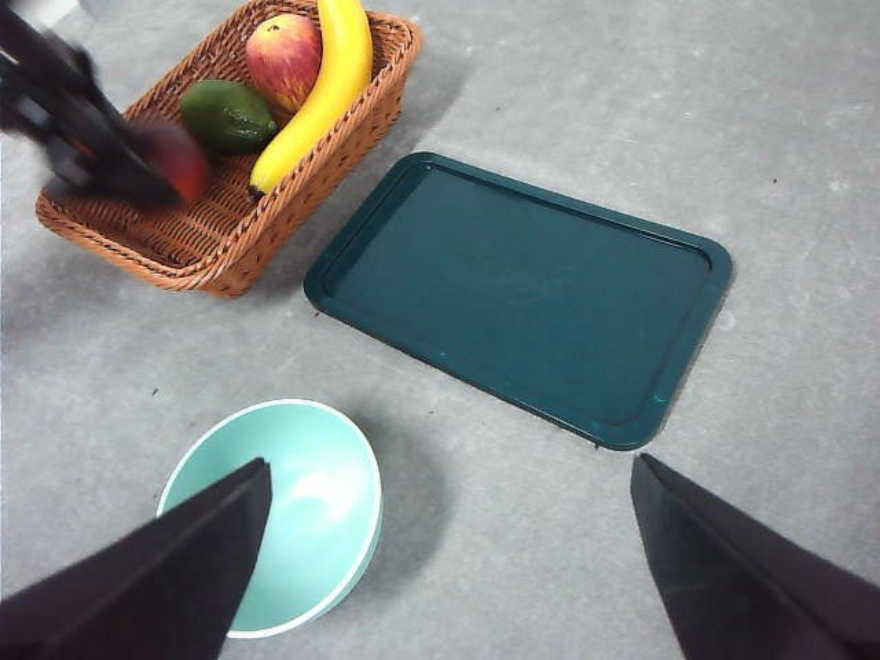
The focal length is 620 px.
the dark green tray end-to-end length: 26.9cm
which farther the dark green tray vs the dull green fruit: the dull green fruit
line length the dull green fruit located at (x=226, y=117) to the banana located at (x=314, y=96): 7.4cm
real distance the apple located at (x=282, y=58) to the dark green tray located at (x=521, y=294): 27.7cm
